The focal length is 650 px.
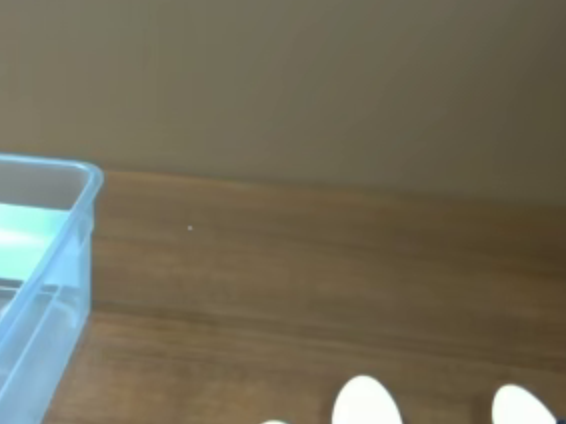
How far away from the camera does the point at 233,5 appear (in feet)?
1.830

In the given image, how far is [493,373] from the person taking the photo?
41.2cm

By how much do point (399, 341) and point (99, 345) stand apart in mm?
192

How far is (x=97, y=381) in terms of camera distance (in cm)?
36.3

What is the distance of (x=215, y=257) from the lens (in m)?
0.498

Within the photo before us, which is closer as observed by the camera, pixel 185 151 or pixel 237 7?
pixel 237 7

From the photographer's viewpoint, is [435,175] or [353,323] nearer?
[353,323]

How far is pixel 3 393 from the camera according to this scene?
0.260 m

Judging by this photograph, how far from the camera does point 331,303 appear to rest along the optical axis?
46.0 centimetres

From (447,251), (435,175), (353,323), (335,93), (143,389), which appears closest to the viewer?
(143,389)

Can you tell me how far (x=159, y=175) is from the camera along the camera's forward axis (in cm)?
62.1

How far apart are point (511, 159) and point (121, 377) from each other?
42.6 cm

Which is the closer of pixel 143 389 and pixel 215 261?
pixel 143 389

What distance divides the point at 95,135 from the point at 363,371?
361 mm

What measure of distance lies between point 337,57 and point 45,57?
26.6 cm

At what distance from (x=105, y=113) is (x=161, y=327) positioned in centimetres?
27.2

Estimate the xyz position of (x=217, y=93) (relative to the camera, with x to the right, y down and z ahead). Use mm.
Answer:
(-62, -110, 596)

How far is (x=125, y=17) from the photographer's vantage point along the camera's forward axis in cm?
56.2

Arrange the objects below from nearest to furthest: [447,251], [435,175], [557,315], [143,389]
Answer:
[143,389]
[557,315]
[447,251]
[435,175]

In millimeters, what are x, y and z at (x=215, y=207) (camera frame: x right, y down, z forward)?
(-62, -4, 576)

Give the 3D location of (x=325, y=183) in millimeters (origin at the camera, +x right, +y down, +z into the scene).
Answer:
(39, -28, 640)

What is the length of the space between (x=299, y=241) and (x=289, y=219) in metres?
0.037

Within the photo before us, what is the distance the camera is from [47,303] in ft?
1.020
